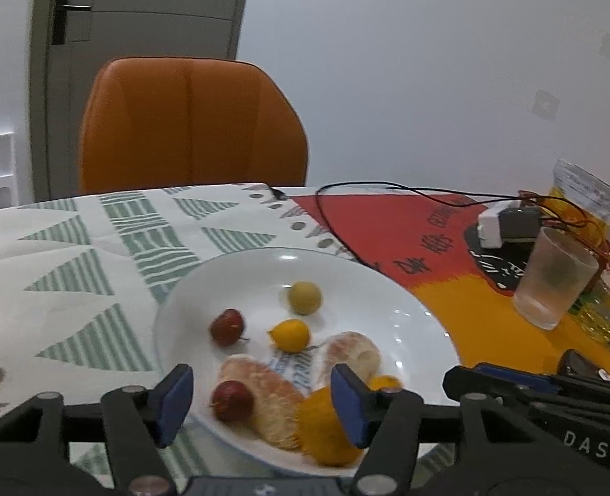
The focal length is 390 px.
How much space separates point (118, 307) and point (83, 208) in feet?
0.625

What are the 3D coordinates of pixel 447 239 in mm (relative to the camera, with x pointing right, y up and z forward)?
(214, 15, 559)

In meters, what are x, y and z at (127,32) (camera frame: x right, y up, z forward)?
(-0.685, 0.896, 1.279)

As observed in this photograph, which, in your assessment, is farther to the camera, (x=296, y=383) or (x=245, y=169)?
(x=245, y=169)

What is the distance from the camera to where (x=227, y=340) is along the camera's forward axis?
257mm

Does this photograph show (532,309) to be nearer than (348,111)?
Yes

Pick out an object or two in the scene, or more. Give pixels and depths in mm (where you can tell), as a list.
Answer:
- white plate [399,297]: 317 mm
- frosted glass [552,278]
- orange chair [190,124]: 737 mm

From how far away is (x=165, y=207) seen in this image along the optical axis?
1.428ft

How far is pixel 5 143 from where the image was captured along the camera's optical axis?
1.172m

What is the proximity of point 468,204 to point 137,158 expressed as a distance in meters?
0.640

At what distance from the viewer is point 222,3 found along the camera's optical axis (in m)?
1.442

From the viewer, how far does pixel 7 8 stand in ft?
3.030

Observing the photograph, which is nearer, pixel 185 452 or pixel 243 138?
pixel 185 452

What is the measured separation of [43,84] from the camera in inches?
46.29

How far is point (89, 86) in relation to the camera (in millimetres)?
1302

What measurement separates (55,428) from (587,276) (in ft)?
1.607

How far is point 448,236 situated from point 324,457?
46.0cm

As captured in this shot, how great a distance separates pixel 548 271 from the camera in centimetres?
38.8
